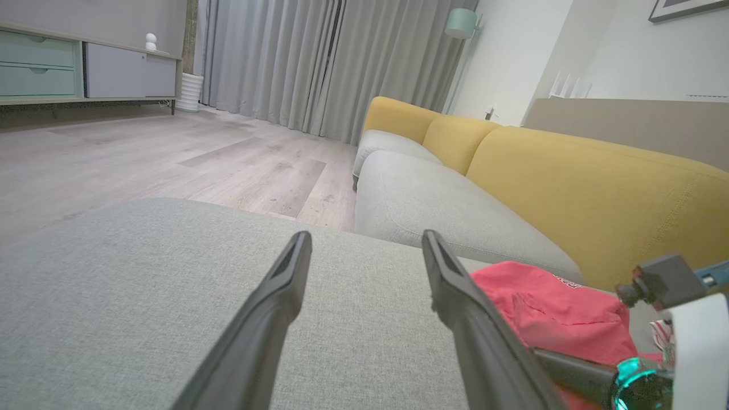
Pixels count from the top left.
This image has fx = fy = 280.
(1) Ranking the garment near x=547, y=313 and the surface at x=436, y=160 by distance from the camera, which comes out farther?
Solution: surface at x=436, y=160
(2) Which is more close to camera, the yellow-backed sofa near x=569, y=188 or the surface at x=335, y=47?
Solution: yellow-backed sofa near x=569, y=188
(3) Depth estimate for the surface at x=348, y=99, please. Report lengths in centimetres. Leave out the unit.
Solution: 343
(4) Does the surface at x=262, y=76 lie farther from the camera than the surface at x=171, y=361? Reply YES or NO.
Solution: YES
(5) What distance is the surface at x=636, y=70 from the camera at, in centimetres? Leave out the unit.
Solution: 133
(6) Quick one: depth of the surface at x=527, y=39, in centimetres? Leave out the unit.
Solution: 191
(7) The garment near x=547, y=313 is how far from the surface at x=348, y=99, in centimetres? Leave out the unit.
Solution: 352
